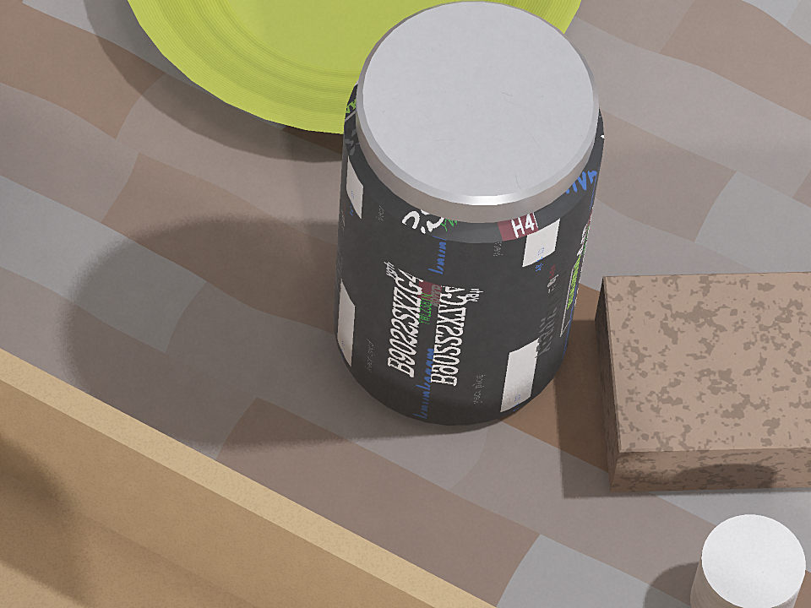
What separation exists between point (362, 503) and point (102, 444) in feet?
0.364

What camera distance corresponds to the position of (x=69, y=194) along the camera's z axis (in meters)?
1.259

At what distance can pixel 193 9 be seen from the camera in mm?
1288

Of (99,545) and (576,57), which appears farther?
(99,545)

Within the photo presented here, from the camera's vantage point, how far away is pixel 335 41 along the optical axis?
129.2cm

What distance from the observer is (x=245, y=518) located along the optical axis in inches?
44.25

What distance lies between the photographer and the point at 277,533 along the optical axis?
112.0 centimetres

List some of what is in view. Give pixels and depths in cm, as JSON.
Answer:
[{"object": "jar", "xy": [465, 210], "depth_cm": 109.1}]

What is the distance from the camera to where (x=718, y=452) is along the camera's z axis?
3.889 feet

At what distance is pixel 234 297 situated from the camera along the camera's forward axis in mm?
1241

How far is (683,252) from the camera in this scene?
125.9cm

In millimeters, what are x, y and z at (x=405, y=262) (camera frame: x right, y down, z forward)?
(0, -14, 1124)

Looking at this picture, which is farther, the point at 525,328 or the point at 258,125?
the point at 258,125

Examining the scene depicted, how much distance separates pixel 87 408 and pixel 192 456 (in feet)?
0.127

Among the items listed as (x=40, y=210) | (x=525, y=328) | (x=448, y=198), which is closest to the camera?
(x=448, y=198)

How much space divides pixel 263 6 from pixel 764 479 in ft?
0.872

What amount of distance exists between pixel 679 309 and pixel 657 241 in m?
0.057

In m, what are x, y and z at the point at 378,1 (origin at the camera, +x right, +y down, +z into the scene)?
(-0.010, -0.114, 1.302)
